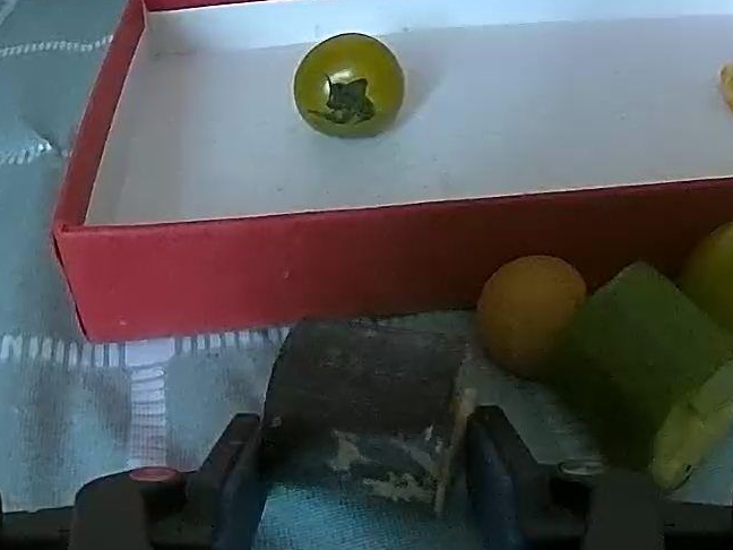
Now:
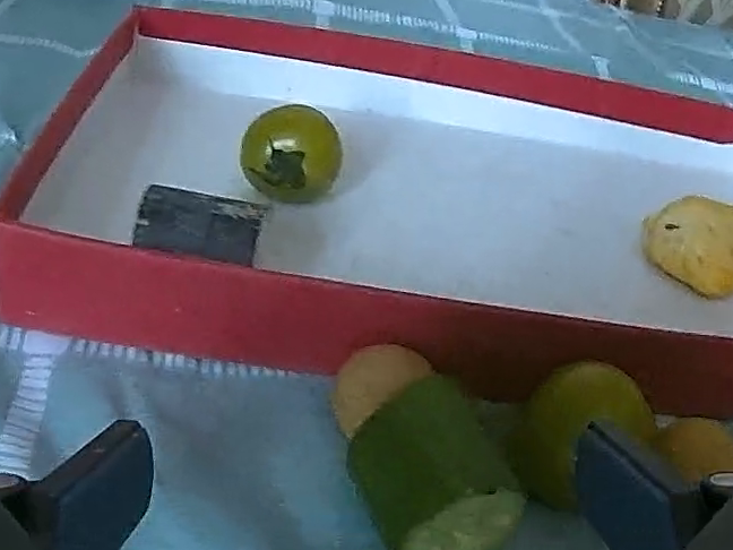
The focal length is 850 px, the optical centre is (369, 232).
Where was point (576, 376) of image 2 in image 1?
[726, 240]
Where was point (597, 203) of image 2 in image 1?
[666, 67]
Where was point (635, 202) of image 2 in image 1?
[698, 59]
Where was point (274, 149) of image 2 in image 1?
[332, 84]
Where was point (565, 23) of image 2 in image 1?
out of view
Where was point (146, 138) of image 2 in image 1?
[188, 112]
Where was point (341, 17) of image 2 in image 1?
out of view
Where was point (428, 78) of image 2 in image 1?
out of view
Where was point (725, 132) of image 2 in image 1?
out of view
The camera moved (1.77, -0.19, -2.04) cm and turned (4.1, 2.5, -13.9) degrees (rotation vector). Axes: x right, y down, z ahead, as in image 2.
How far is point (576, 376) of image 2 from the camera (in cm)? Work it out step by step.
In image 1: (726, 240)
Lens distortion: too large to triangulate
Depth by eye ≈ 20.2 cm
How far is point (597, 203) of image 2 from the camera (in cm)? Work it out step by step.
In image 1: (666, 67)
Lens distortion: too large to triangulate
Depth by eye ≈ 35.1 cm
